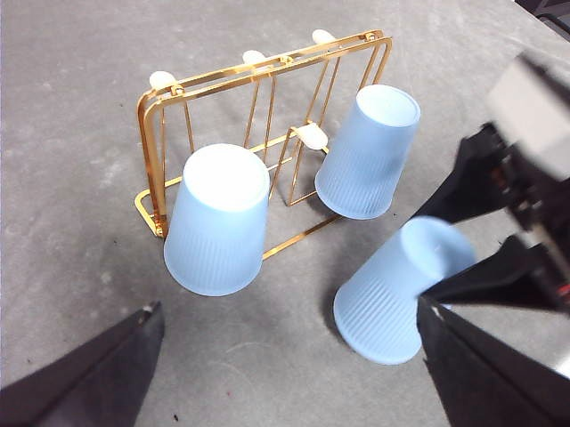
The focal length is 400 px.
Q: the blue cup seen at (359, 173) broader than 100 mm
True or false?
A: False
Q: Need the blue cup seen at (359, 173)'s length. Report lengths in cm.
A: Somewhere around 13 cm.
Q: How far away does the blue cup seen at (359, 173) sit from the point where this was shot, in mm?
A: Around 366 mm.
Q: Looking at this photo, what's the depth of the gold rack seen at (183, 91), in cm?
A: Depth: 26 cm.
